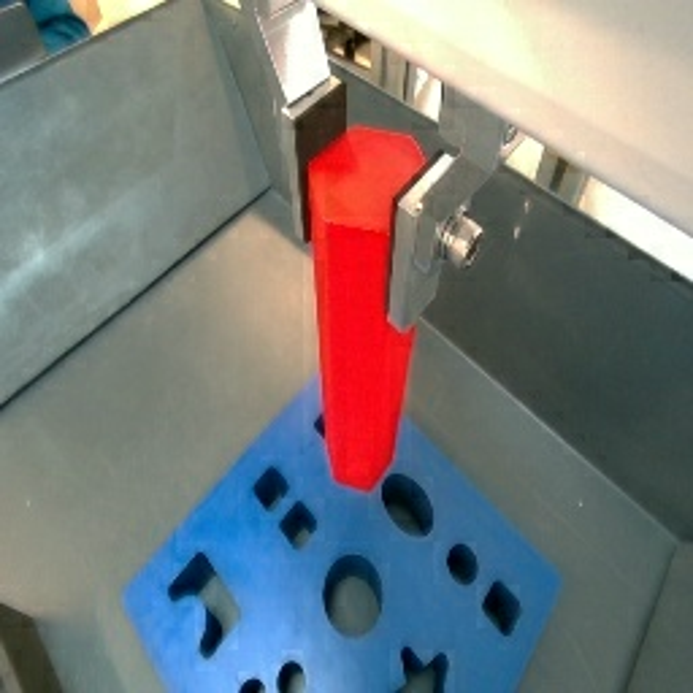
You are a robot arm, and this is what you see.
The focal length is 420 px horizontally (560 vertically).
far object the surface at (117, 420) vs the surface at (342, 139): the surface at (117, 420)
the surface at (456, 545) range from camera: 31.9 cm
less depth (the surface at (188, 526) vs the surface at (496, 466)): the surface at (188, 526)
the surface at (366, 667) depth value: 28.4 cm
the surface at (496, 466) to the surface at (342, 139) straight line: 32.5 cm
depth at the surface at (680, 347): 29.5 cm
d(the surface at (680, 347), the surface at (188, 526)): 37.6 cm
